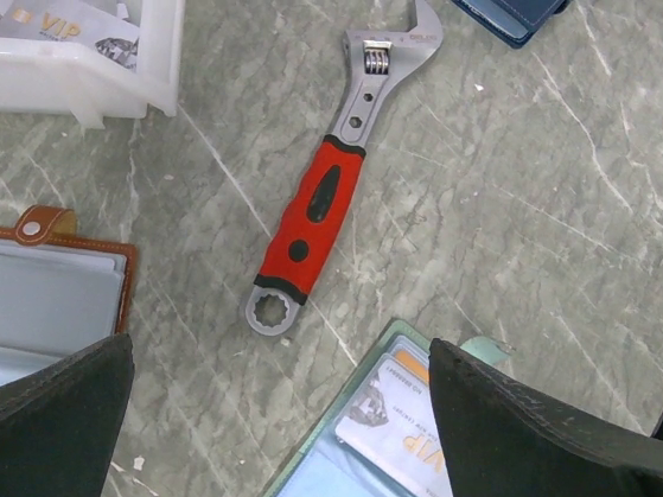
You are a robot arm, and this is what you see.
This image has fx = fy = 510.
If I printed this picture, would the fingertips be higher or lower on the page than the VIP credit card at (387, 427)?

higher

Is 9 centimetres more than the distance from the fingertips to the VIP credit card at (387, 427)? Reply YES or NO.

NO

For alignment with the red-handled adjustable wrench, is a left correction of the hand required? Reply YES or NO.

NO

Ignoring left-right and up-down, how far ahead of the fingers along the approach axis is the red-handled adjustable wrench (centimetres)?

26.1 centimetres

